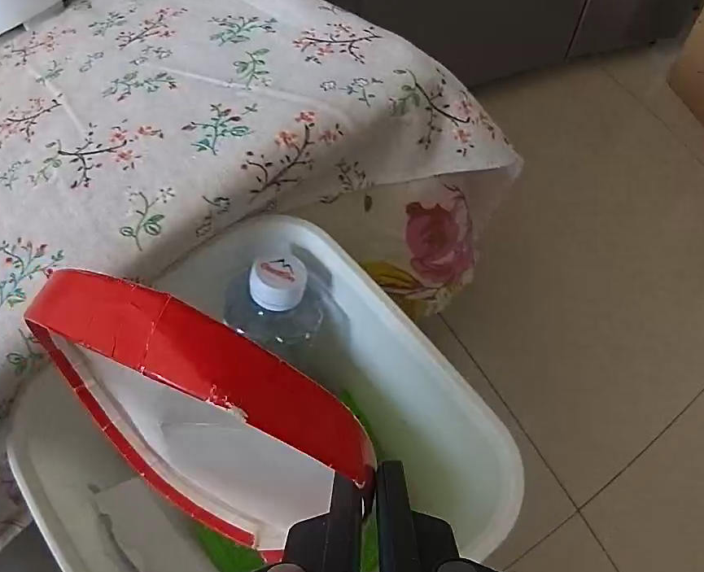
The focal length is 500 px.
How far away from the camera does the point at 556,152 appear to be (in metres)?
0.674

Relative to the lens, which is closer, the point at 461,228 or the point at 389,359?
the point at 389,359

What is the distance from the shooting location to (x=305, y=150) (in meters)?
0.256

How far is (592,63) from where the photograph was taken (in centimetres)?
80.1

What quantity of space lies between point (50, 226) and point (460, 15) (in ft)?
1.680

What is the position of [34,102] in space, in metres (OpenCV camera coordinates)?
(-0.223, -0.137, 0.287)

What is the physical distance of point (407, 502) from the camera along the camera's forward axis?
95 millimetres

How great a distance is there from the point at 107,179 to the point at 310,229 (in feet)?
0.385

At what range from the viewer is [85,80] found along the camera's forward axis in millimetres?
294

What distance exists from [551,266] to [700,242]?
0.276 meters

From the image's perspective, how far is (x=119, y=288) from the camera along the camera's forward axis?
9.4 centimetres

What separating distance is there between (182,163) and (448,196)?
0.184 m

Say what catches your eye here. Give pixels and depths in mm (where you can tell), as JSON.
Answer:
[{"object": "white bin", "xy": [441, 370], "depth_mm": 241}, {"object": "plastic water bottle", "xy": [281, 307]}, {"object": "crushed red-and-white paper bowl", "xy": [220, 421]}]

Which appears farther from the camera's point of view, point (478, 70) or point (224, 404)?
point (478, 70)

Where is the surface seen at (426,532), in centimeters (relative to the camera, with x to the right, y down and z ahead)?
(1.4, 4.7, 8.7)

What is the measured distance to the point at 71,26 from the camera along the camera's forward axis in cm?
34.1

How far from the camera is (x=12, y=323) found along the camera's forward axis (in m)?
0.199
